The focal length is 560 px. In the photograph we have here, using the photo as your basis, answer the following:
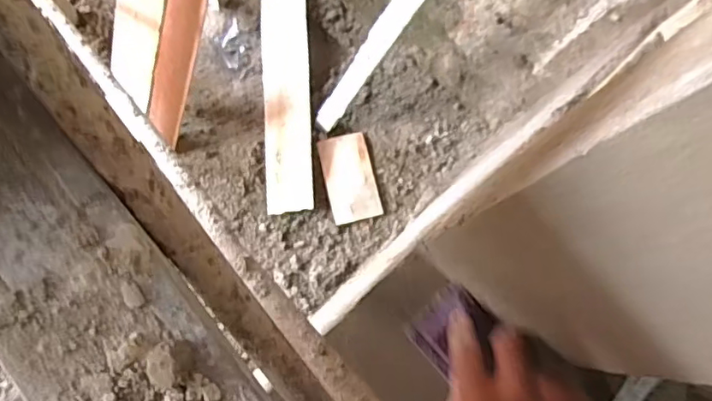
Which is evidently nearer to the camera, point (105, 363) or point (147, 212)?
point (105, 363)

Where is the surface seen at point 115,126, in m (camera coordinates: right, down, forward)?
(-0.096, -0.029, 0.217)

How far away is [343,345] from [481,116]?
80.8cm

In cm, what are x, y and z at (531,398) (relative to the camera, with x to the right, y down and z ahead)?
(11.2, 12.9, 37.3)

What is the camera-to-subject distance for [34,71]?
0.198 metres

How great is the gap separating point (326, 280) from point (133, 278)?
0.925 meters

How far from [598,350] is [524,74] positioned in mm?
721

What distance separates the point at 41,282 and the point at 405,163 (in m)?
1.027

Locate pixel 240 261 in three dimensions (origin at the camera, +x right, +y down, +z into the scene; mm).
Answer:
(-91, 48, 430)

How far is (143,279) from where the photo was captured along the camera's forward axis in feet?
0.704

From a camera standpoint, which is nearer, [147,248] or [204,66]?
[147,248]

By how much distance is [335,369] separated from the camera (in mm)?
356

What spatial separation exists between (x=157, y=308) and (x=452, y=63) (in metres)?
0.994

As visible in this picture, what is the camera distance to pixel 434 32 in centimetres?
107.2

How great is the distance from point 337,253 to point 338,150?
0.722ft

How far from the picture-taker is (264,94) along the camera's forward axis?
48.37 inches

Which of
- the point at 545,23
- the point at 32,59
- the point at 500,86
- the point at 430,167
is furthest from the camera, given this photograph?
the point at 430,167

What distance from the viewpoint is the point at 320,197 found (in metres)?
1.188

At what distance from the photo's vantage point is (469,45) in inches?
40.90

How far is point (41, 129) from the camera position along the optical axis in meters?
0.222

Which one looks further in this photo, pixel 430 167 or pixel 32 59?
pixel 430 167

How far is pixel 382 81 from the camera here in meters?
1.245

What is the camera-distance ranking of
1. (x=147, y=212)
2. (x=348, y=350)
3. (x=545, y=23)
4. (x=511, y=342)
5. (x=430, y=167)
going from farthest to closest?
1. (x=430, y=167)
2. (x=545, y=23)
3. (x=348, y=350)
4. (x=511, y=342)
5. (x=147, y=212)
